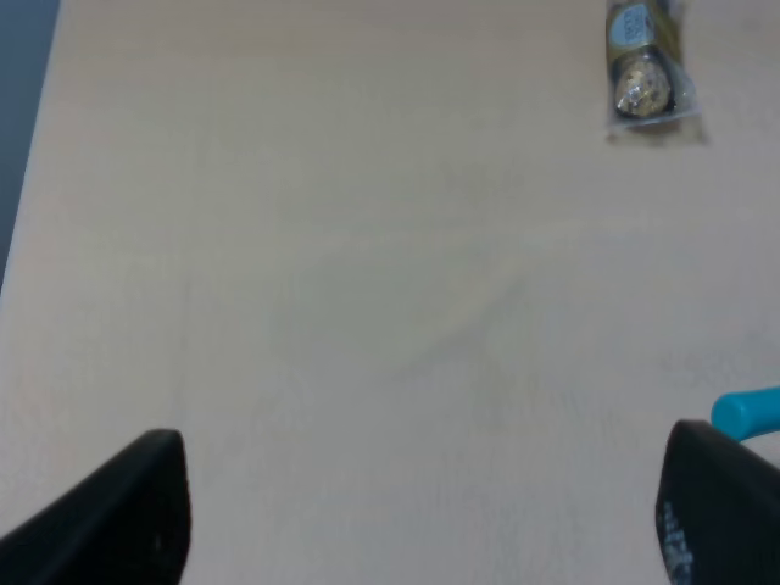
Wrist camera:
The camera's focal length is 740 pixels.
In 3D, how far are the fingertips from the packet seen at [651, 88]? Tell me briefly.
Looks like 15.7 inches.
